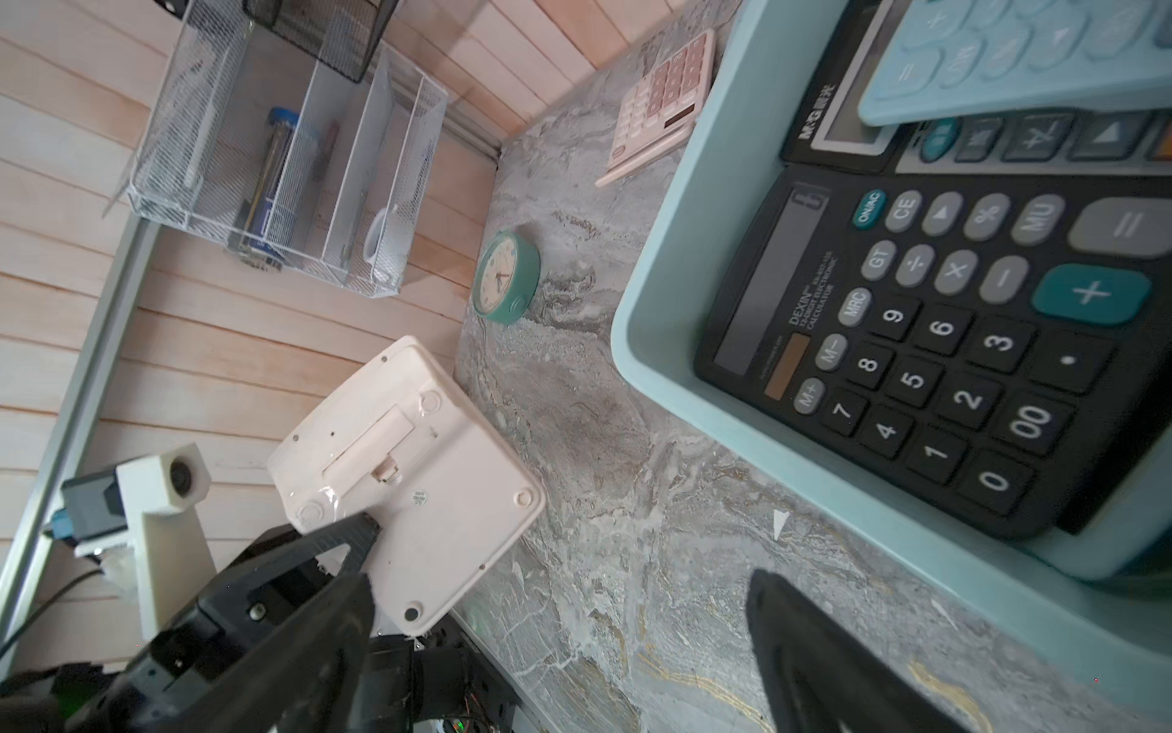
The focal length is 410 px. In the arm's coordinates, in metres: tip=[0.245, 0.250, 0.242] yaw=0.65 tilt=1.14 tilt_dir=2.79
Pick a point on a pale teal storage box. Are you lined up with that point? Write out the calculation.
Pale teal storage box: at (998, 589)
Where the gripper would land, going straight down: (873, 572)
Offset right in the picture ≈ 0.065 m
Offset up in the picture ≈ 0.002 m
Picture right, in the arm's axes = (cos(yaw), sin(yaw)) = (cos(0.65), sin(0.65)) = (0.796, 0.605)
Picture up, in the arm's axes = (-sin(yaw), cos(yaw)) = (-0.605, 0.796)
Move = offset right * picture right + offset up * picture up = 0.065 * (0.796, 0.605) + 0.002 * (-0.605, 0.796) = (0.051, 0.041) m
New position = tip + move = (0.245, 0.250) + (0.051, 0.041) = (0.296, 0.291) m
Distance to move = sqrt(0.051^2 + 0.041^2) = 0.065 m
Lined up (within 0.02 m)? 0.065 >= 0.02, so no
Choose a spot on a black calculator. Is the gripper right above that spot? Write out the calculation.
Black calculator: at (942, 316)
Where the gripper would land, going straight down: (873, 572)
Offset right in the picture ≈ 0.071 m
Offset up in the picture ≈ 0.090 m
Picture right, in the arm's axes = (cos(yaw), sin(yaw)) = (cos(0.65), sin(0.65)) = (0.796, 0.605)
Picture up, in the arm's axes = (-sin(yaw), cos(yaw)) = (-0.605, 0.796)
Move = offset right * picture right + offset up * picture up = 0.071 * (0.796, 0.605) + 0.090 * (-0.605, 0.796) = (0.002, 0.115) m
New position = tip + move = (0.245, 0.250) + (0.002, 0.115) = (0.247, 0.365) m
Distance to move = sqrt(0.002^2 + 0.115^2) = 0.115 m
Lined up (within 0.02 m)? 0.115 >= 0.02, so no
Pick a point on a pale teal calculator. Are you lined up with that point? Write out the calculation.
Pale teal calculator: at (974, 57)
Where the gripper would land, going straight down: (873, 572)
Offset right in the picture ≈ 0.108 m
Offset up in the picture ≈ 0.178 m
Picture right, in the arm's axes = (cos(yaw), sin(yaw)) = (cos(0.65), sin(0.65)) = (0.796, 0.605)
Picture up, in the arm's axes = (-sin(yaw), cos(yaw)) = (-0.605, 0.796)
Move = offset right * picture right + offset up * picture up = 0.108 * (0.796, 0.605) + 0.178 * (-0.605, 0.796) = (-0.022, 0.207) m
New position = tip + move = (0.245, 0.250) + (-0.022, 0.207) = (0.223, 0.457) m
Distance to move = sqrt((-0.022)^2 + 0.207^2) = 0.208 m
Lined up (within 0.02 m)? 0.208 >= 0.02, so no
